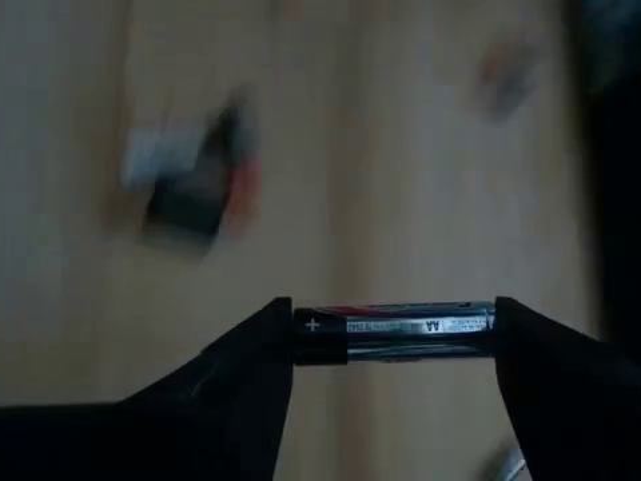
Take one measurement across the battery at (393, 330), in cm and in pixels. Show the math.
Physical span: about 1.3 cm
Edge pixels: (393, 305), (395, 361)
Span in pixels = sqrt((395 - 393)^2 + (361 - 305)^2) = 56 px
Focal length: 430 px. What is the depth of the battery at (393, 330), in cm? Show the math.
Distance from the camera = focal length * physical span / span in pixels = 430 * 1.3 / 56 = 10.0 cm
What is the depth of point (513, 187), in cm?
36.8
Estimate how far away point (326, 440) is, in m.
0.235
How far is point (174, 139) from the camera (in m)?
0.220
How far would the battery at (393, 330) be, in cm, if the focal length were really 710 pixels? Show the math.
Distance from the camera = focal length * physical span / span in pixels = 710 * 1.3 / 56 = 16.5 cm
